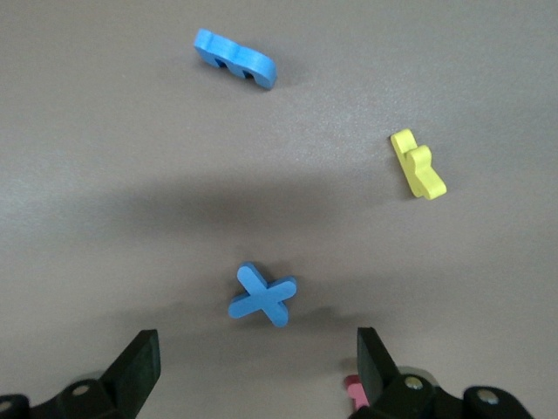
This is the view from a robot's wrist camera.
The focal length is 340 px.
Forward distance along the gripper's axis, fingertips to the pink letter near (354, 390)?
0.4 in.
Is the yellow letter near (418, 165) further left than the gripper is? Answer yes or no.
No
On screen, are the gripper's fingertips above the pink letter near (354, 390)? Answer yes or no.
Yes.
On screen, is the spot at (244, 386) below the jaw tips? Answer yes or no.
Yes.
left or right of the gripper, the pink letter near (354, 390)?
Hmm, right.
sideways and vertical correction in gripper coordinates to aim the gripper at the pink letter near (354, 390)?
Move 2.0 in to the right and 1.5 in down.
